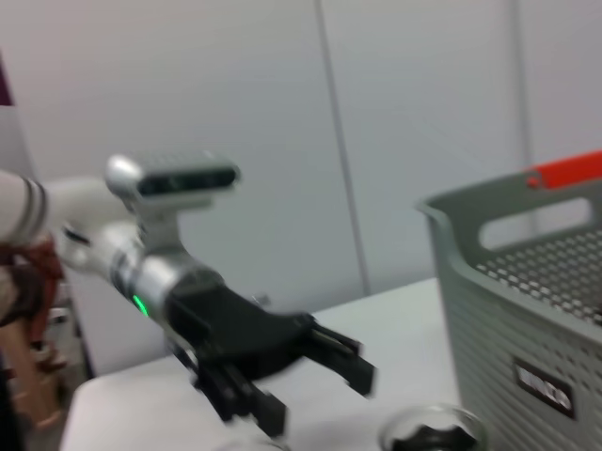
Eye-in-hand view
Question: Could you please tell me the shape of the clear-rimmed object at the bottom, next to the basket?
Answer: Round

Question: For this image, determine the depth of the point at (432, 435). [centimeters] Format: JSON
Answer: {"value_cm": 44.6}

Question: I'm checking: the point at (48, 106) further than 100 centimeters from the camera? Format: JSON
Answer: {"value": false}

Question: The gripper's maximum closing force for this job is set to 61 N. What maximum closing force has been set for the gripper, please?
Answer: 61 N

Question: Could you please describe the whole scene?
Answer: A white robot arm with a black two-fingered gripper and a small camera mounted on it reaches over a white table. To the right stands a grey plastic basket with a red handle, and a round clear-rimmed object with something black in it sits near the bottom edge. Pale panels fill the background, and the image is somewhat blurry.

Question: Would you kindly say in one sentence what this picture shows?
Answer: It shows a robot arm with a black gripper over a white table, beside a grey plastic basket.

